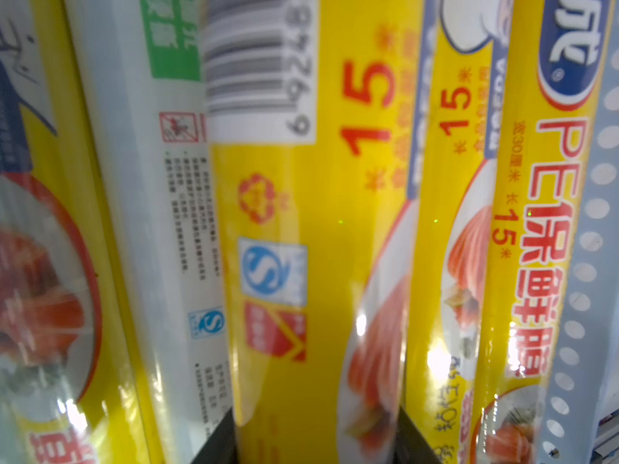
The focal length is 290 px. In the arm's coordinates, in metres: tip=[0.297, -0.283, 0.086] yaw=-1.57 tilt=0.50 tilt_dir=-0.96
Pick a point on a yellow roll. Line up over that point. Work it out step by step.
Yellow roll: at (308, 267)
Where the gripper would land: (321, 417)
Offset right in the picture ≈ -0.015 m
Offset up in the picture ≈ 0.056 m
Picture right, in the arm's axes = (cos(yaw), sin(yaw)) = (cos(-1.57), sin(-1.57)) = (0.001, -1.000)
Picture up, in the arm's axes = (-sin(yaw), cos(yaw)) = (1.000, 0.001)
Move = offset right · picture right + offset up · picture up = -0.015 · (0.001, -1.000) + 0.056 · (1.000, 0.001) = (0.056, 0.015) m
Goal = tip + move = (0.297, -0.283) + (0.056, 0.015) = (0.353, -0.268) m
Distance to move = √(0.056² + 0.015²) = 0.058 m
Lined up before moving (within 0.02 m)? 0.058 ≥ 0.02, so no
